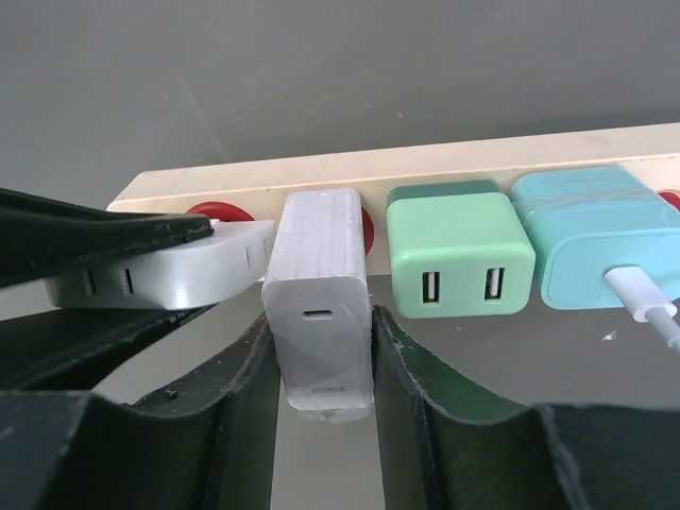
- With x set to the green charger at (x=461, y=252)'s center column, would img[:, :x] contain the beige socket strip's center?
- yes
- If you stood behind the lens, would the green charger at (x=461, y=252) be on your right compared to the beige socket strip?
- yes
- If y counts upward from the bottom of the image, does max(y of the white USB-C charger at (x=315, y=289), y of the beige socket strip) equal the y of the white USB-C charger at (x=315, y=289)?
- no
